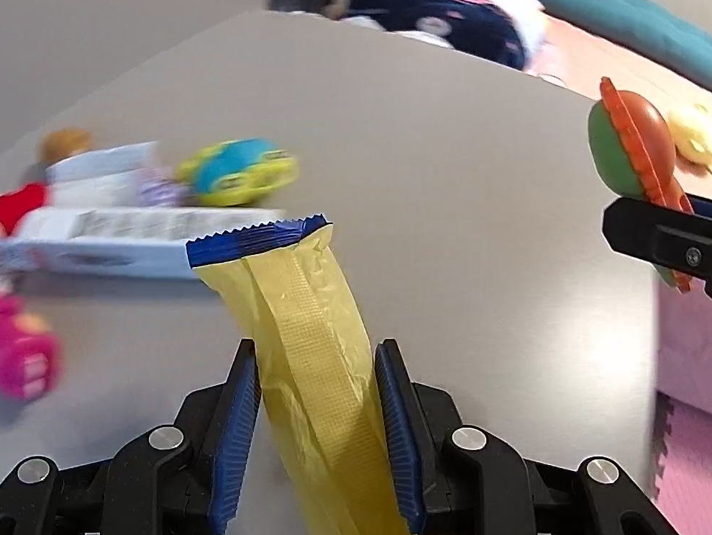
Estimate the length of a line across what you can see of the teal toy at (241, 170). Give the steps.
Real size ≈ 6.5 cm
Opposite edges: (186, 183), (295, 159)
Apparent size = √((295 − 186)² + (183 − 159)²) = 112 px
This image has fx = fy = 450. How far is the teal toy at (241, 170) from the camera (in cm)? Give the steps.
Depth = focal length × real size ÷ apparent size = 450 × 6.5 ÷ 112 = 26.1 cm
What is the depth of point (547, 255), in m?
0.245
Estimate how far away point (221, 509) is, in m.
0.066
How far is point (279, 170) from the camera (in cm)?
24.8
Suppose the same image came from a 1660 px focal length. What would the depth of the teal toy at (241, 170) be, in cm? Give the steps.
Depth = focal length × real size ÷ apparent size = 1660 × 6.5 ÷ 112 = 96.3 cm
